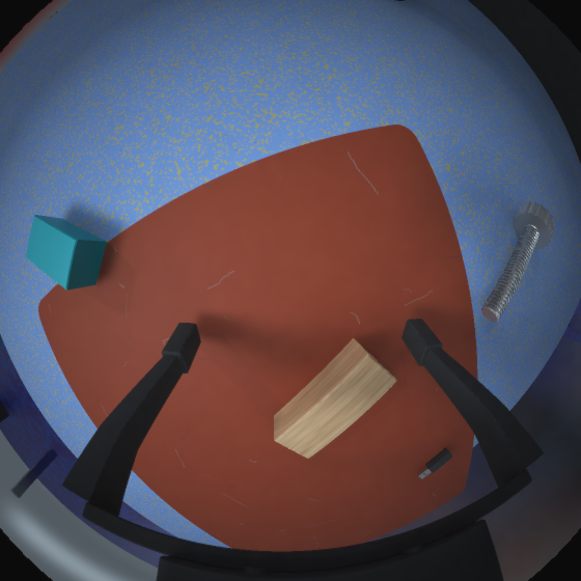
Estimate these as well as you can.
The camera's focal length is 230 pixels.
**Question:** Tell me the distance from the viewpoint to the block at 332,400.
A. 107 mm
B. 65 mm
**Answer:** A

**Question:** Less than 47 mm between the lens and the bolt at 522,253?
A. Yes
B. No
**Answer:** B

**Question:** How far into the scene is the USB stick at 435,463, counting from the camera?
A. 73 mm
B. 146 mm
**Answer:** B

**Question:** i need the depth for the spot at pixel 201,217
A. 172 mm
B. 115 mm
**Answer:** B

**Question:** Can you tell how far the spot at pixel 311,224 is from the camera?
A. 120 mm
B. 77 mm
C. 187 mm
**Answer:** A

